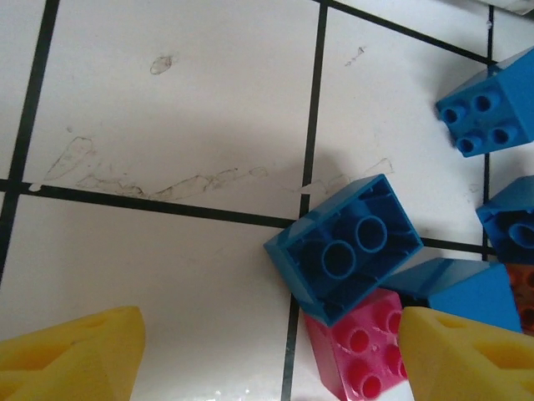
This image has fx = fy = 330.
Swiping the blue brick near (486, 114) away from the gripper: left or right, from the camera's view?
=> Right.
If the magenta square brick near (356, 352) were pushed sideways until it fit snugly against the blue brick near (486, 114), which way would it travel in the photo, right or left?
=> Right.
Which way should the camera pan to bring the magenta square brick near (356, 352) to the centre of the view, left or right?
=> Right.
